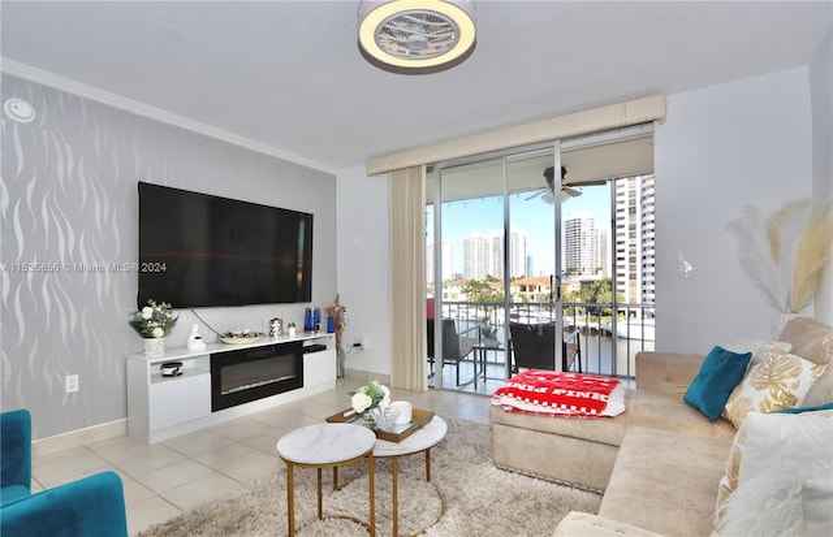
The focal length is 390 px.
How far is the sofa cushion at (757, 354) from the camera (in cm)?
207.4
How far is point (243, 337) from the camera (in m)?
3.618
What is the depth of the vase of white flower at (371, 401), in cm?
204.1
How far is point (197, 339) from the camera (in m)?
3.359
